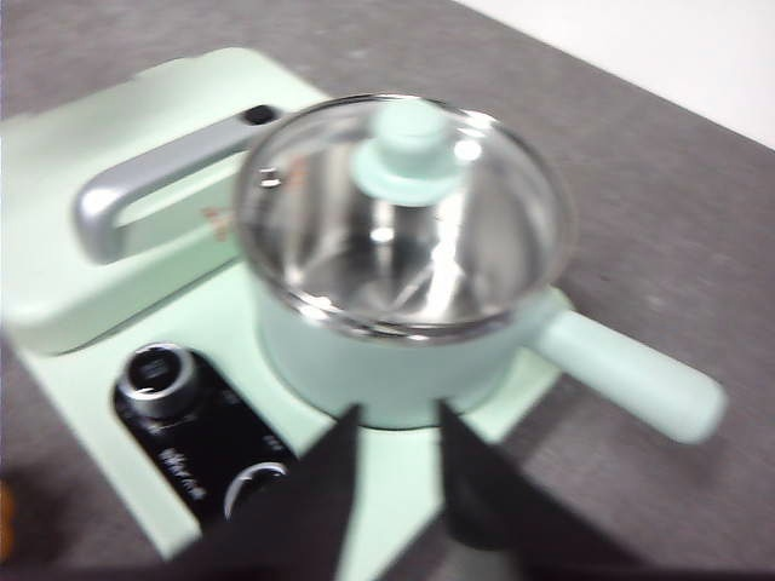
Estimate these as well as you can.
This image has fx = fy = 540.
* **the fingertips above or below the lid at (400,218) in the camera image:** below
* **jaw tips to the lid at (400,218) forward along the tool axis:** 13.4 centimetres
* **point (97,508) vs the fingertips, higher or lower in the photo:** lower
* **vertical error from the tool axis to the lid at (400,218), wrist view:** up 1.3 centimetres
